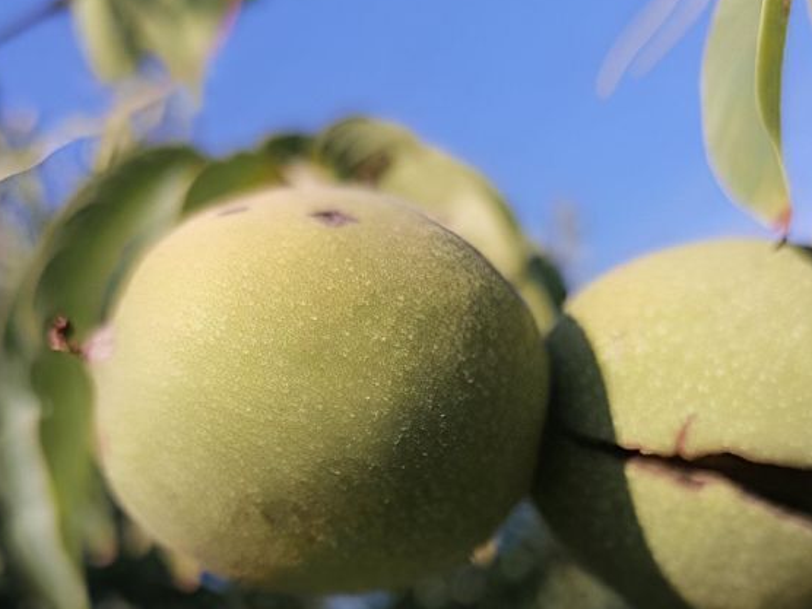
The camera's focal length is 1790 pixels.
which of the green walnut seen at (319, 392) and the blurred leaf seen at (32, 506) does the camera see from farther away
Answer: The blurred leaf
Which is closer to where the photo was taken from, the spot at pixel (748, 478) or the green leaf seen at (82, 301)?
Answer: The spot at pixel (748, 478)
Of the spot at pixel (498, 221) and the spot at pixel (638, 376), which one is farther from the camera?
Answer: The spot at pixel (498, 221)
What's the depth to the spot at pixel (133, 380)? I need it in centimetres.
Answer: 16.9 cm
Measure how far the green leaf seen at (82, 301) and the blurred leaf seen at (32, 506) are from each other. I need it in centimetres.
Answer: 3.6 cm
